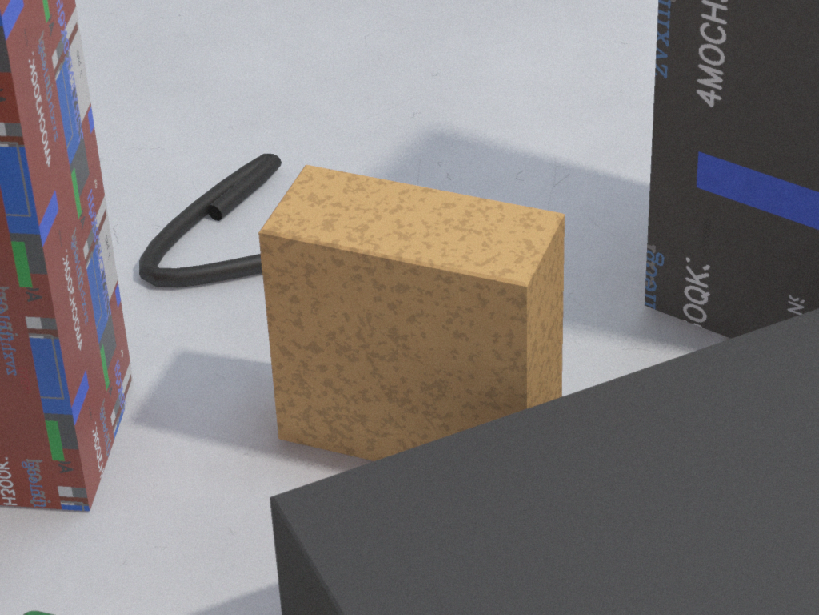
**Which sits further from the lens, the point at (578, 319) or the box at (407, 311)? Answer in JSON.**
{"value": "point at (578, 319)"}

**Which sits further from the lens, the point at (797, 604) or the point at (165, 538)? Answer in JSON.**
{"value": "point at (165, 538)"}

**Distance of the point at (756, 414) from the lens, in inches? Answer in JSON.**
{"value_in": 23.0}

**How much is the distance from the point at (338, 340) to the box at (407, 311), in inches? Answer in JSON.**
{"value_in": 1.1}

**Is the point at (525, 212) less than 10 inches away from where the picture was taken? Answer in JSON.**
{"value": false}

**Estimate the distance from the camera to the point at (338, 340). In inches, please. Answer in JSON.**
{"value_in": 24.3}

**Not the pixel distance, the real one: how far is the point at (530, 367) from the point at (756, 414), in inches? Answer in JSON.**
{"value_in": 2.5}

